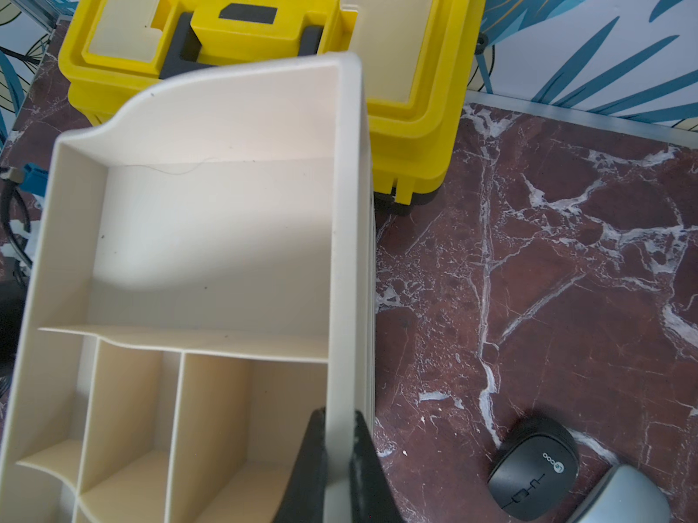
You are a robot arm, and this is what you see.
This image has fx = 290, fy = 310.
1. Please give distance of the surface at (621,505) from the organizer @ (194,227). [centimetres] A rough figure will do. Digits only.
44
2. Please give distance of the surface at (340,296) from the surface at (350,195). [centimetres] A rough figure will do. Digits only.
3
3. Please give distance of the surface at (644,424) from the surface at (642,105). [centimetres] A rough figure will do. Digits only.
34
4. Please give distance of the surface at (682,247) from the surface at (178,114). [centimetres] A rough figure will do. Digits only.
50
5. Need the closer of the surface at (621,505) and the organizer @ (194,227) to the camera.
organizer @ (194,227)
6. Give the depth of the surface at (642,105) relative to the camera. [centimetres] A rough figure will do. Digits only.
36
